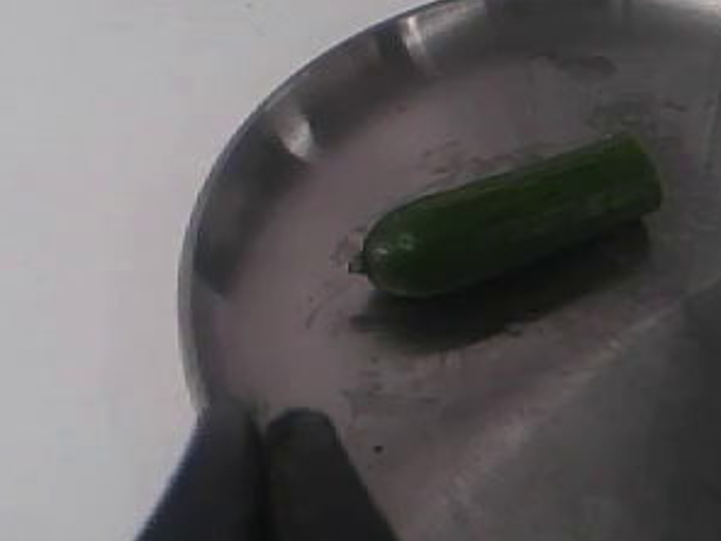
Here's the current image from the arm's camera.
Q: Find out if the vegetable at [512, 213] is farther than 20 cm from the camera
Return a boolean.
A: True
Q: Tell me the distance from the camera to the surface at [339, 125]. Give it in centimeters. No need to be exact.
A: 37 cm.
Q: What's the extra depth of the surface at [96, 123] beyond the surface at [232, 303] (centimeters)? No need to be exact.
A: 6 cm.
Q: distance camera the surface at [205, 196]
Give it in centimeters. No need to be exact.
A: 34 cm.
